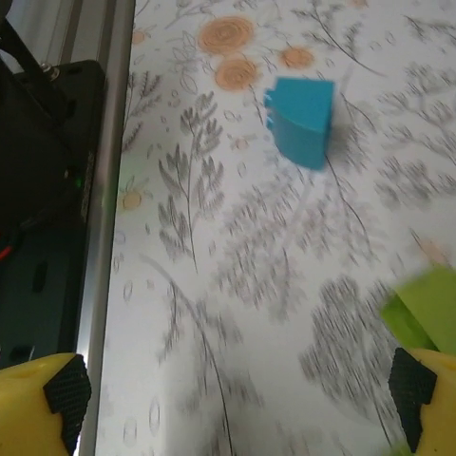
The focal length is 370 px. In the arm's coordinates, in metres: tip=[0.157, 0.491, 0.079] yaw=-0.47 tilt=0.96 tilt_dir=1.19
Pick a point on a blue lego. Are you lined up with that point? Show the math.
Blue lego: at (299, 104)
Spot straight below the gripper: (259, 393)
Offset right in the image ≈ 0.027 m
Offset up in the image ≈ 0.120 m
Image right, in the arm's axes = (cos(yaw), sin(yaw)) = (cos(-0.47), sin(-0.47)) = (0.892, -0.453)
Image up, in the arm's axes = (-sin(yaw), cos(yaw)) = (0.453, 0.892)
Move = offset right * image right + offset up * image up = 0.027 * (0.892, -0.453) + 0.120 * (0.453, 0.892) = (0.078, 0.095) m
Target = tip + move = (0.157, 0.491) + (0.078, 0.095) = (0.235, 0.586) m
Length of the move = sqrt(0.078^2 + 0.095^2) = 0.123 m
Lined up (within 0.02 m)? 0.123 >= 0.02, so no
